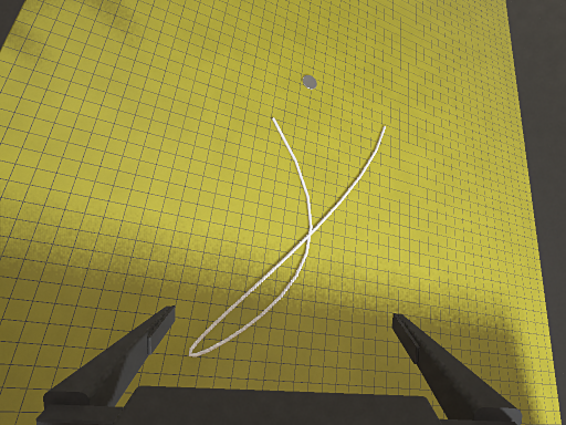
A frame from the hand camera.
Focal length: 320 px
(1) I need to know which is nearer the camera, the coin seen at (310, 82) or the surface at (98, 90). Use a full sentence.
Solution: Of the coin seen at (310, 82) and the surface at (98, 90), the one in front from the camera's view is the surface at (98, 90).
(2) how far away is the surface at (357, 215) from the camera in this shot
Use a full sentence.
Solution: The distance from the camera to the surface at (357, 215) is 47.0 cm.
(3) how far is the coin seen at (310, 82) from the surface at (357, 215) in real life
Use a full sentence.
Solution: From the surface at (357, 215) to the coin seen at (310, 82) it is 22.0 cm.
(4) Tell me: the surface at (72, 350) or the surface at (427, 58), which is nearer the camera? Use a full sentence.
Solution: Of the surface at (72, 350) and the surface at (427, 58), the shallower in depth is the surface at (72, 350).
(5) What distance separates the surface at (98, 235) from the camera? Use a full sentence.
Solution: The distance from the camera to the surface at (98, 235) is 34.5 cm.
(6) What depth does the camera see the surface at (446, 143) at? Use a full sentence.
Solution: The distance from the camera to the surface at (446, 143) is 57.9 cm.
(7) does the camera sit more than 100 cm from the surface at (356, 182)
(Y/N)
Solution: N
